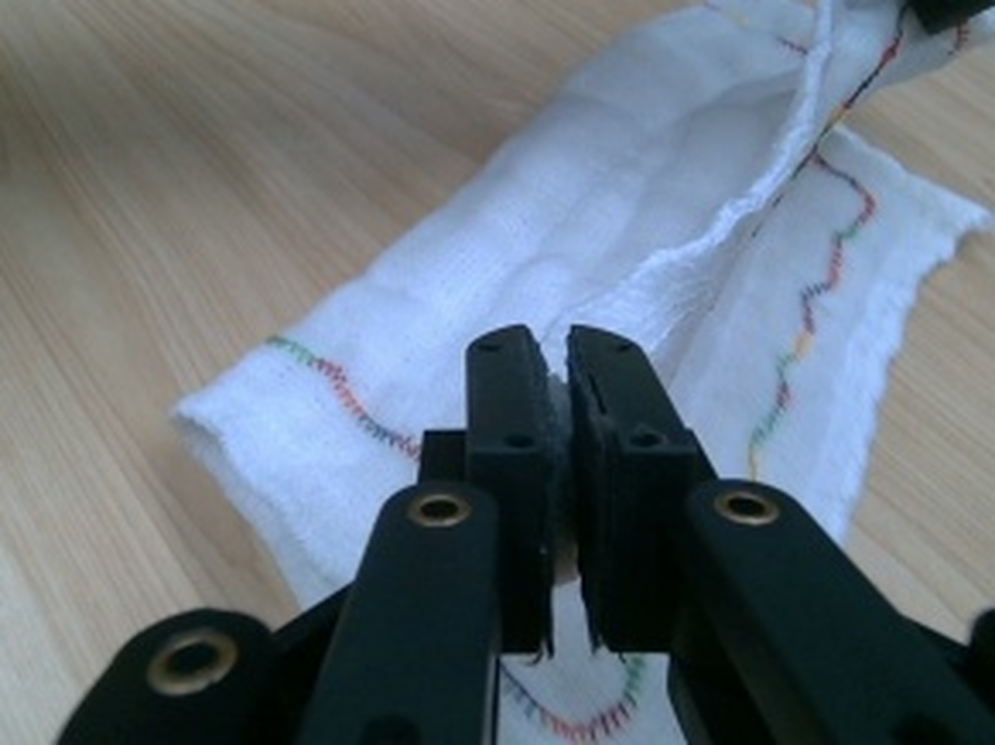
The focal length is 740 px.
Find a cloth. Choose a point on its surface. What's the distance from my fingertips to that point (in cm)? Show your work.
Where the fingertips would meet: pixel (545, 391), depth ≈ 11.2 cm
Cloth: pixel (671, 155), depth ≈ 24.9 cm
Forward = object depth - fingertip depth = 24.9 - 11.2 = 13.7 cm
Right of the fingertips ≈ 5.3 cm
Down from the fingertips ≈ -6.9 cm
Total distance = sqrt(forward^2 + right^2 + down^2) = sqrt(13.7^2 + 5.3^2 + (-6.9)^2) = 16.2 cm
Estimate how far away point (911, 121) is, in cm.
30.1
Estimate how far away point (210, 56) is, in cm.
25.9
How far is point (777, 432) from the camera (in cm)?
20.6
